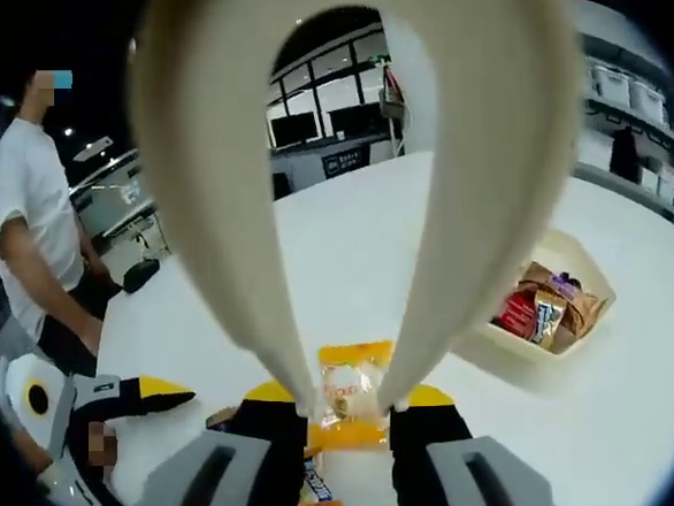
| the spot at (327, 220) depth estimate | 16 inches |
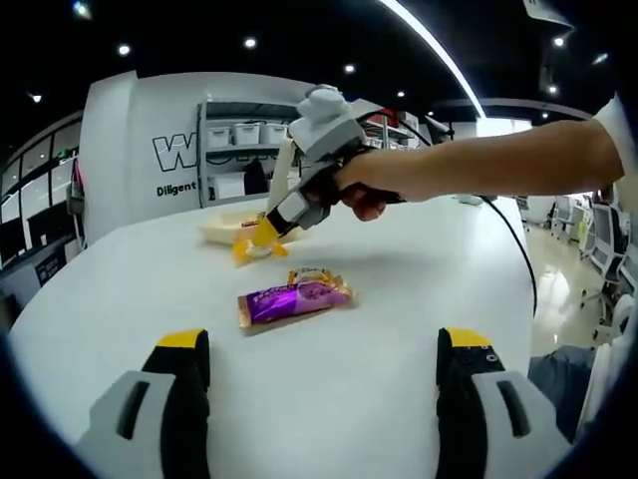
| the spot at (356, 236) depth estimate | 14 inches |
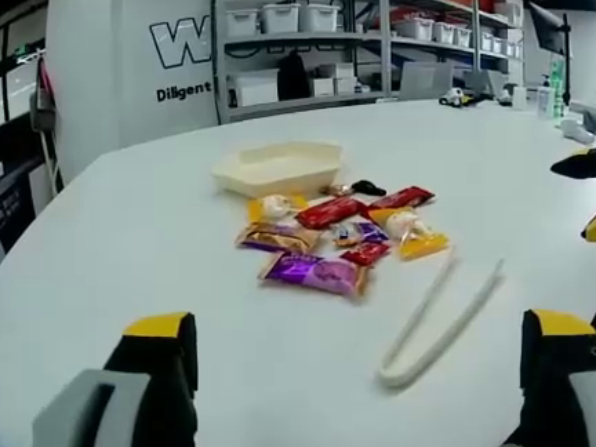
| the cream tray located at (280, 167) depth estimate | 20 inches |
